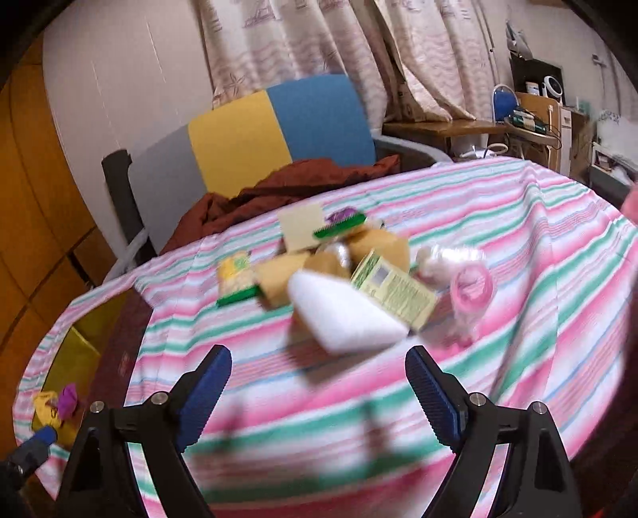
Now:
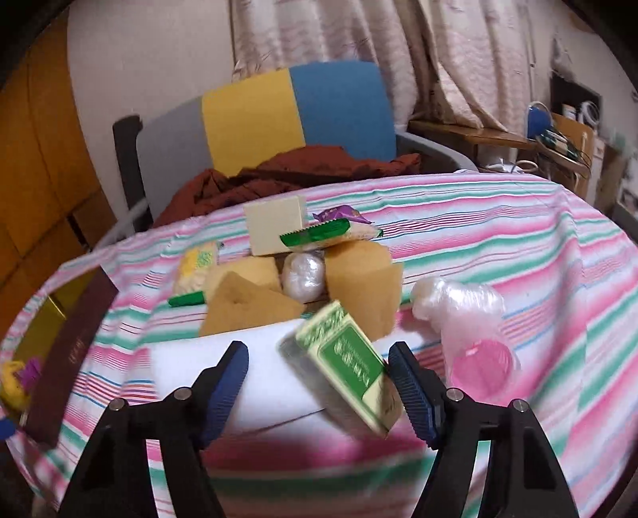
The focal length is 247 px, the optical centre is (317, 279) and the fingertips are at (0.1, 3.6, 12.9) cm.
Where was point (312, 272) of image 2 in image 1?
[343, 254]
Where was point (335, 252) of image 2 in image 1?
[356, 239]
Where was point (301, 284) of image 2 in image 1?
[336, 265]
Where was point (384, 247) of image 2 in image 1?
[389, 233]
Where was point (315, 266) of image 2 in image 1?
[344, 250]
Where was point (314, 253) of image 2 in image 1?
[341, 242]
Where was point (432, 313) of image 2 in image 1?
[434, 269]
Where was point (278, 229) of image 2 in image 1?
[309, 228]
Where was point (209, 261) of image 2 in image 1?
[246, 264]
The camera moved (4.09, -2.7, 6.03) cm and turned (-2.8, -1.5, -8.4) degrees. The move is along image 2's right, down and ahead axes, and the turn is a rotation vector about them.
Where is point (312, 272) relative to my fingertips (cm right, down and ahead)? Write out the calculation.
In image 1: (343, 254)
Lens distortion: small
Without the rotation = (343, 254) rotated by (2.8, 1.5, 8.4) degrees = (354, 246)
Shift in x = 354 − 312 = 42 px
Pixels from centre = 354 − 317 = 37 px
Depth = (focal length × move right − pixels from centre × move ahead) ÷ shift = (247 × 4.09 − 37 × 6.03) ÷ 42 = (1010.23 − 223.11) ÷ 42 = 787.12 ÷ 42 = 18.7 cm
Right of the camera = (x − centre x) × depth ÷ focal length = (312 − 317) × 18.7 ÷ 247 = -0.4 cm
Down from the camera = (y − centre y) × depth ÷ focal length = (272 − 279) × 18.7 ÷ 247 = -0.5 cm
Offset = (right, down, depth) − fingertips = (-0.4, -0.5, 18.7) − (0.1, 3.6, 12.9) = (-0.5, -4.1, 5.8) cm
If I closed now, would that point be between the fingertips? no
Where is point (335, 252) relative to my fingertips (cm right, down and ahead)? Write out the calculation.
In image 1: (356, 239)
Lens distortion: small
Without the rotation = (356, 239) rotated by (2.8, 1.5, 8.4) degrees = (369, 233)
Shift in x = 369 − 335 = 34 px
Pixels from centre = 369 − 317 = 52 px
Depth = (focal length × move right − pixels from centre × move ahead) ÷ shift = (247 × 4.09 − 52 × 6.03) ÷ 34 = (1010.23 − 313.56) ÷ 34 = 696.67 ÷ 34 = 20.5 cm
Right of the camera = (x − centre x) × depth ÷ focal length = (335 − 317) × 20.5 ÷ 247 = 1.5 cm
Down from the camera = (y − centre y) × depth ÷ focal length = (252 − 279) × 20.5 ÷ 247 = -2.2 cm
Offset = (right, down, depth) − fingertips = (1.5, -2.2, 20.5) − (0.1, 3.6, 12.9) = (1.4, -5.8, 7.6) cm
If I closed now, would that point be between the fingertips? no
